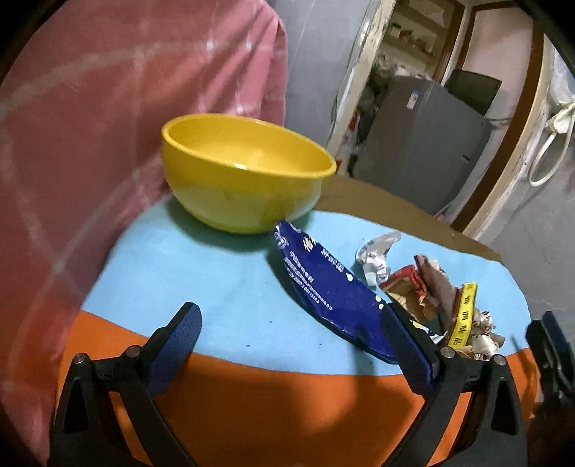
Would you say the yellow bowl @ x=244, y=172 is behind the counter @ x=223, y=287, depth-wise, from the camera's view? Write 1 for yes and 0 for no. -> 0
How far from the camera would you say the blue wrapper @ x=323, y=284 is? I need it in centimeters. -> 13.9 cm
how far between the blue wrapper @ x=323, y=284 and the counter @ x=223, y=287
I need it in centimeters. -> 6.4 cm
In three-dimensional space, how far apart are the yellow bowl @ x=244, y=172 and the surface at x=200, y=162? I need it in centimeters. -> 2.5 cm
